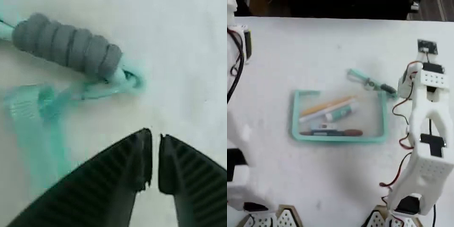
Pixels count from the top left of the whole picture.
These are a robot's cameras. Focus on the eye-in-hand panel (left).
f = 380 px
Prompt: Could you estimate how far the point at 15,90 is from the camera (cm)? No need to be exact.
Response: The camera is 18 cm from the point at 15,90.

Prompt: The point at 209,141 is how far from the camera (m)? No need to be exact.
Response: 0.17 m or so.

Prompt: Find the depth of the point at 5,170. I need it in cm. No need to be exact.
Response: 19 cm, roughly.

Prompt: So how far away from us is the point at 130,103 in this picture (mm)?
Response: 170 mm from the camera.

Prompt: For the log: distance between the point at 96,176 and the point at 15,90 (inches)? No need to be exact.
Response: Approximately 3 in.

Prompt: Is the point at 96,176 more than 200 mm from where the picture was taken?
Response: No

